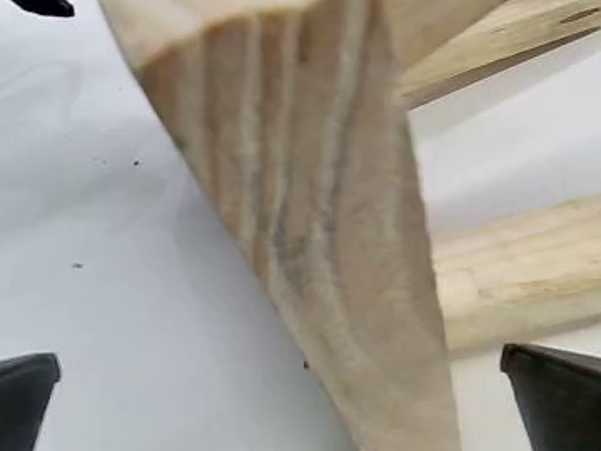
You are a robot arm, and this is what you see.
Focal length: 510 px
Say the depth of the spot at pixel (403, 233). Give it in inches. The camera is 3.3 in from the spot at pixel (403, 233).
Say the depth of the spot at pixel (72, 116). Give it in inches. The camera is 13.2 in from the spot at pixel (72, 116).
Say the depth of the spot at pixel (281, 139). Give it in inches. The camera is 2.7 in from the spot at pixel (281, 139).
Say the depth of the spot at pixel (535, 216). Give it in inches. The camera is 6.8 in from the spot at pixel (535, 216).
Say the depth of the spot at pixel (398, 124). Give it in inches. The camera is 2.8 in from the spot at pixel (398, 124).
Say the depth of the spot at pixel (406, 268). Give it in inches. The camera is 3.4 in from the spot at pixel (406, 268).
